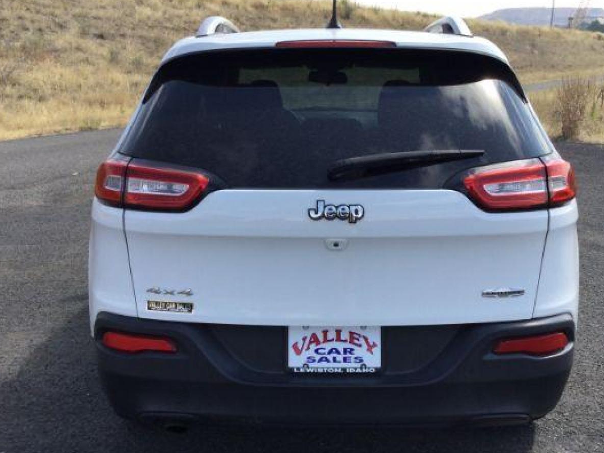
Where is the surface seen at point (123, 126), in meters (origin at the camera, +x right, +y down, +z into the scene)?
(-4.20, -2.36, 17.53)

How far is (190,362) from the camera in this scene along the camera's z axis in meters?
2.59

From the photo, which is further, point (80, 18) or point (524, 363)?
point (80, 18)

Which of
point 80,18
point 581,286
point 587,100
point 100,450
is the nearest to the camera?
point 100,450

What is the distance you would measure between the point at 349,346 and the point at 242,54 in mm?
1152

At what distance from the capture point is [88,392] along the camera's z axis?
378cm

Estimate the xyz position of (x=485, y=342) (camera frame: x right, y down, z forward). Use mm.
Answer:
(637, 404, 2542)

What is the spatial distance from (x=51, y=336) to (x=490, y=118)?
10.3 feet

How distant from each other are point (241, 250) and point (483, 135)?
3.11 feet

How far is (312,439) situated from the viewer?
3.32 m

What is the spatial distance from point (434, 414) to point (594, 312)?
9.33ft

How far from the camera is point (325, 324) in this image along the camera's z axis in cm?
254

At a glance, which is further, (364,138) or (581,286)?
(581,286)

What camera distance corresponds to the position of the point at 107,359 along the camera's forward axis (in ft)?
8.89

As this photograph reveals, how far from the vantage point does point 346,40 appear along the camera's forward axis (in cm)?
279

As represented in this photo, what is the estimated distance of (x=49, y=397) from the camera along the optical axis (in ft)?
12.2

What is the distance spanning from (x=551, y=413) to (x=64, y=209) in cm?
613

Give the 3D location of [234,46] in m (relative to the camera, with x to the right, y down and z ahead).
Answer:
(-0.25, -0.67, 2.75)

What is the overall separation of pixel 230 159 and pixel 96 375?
6.33 ft

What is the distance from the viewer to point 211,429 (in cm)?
342

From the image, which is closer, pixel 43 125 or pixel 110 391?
pixel 110 391

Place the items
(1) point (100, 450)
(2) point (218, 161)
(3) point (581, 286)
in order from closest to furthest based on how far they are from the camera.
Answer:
(2) point (218, 161) → (1) point (100, 450) → (3) point (581, 286)

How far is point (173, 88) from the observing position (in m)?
2.80
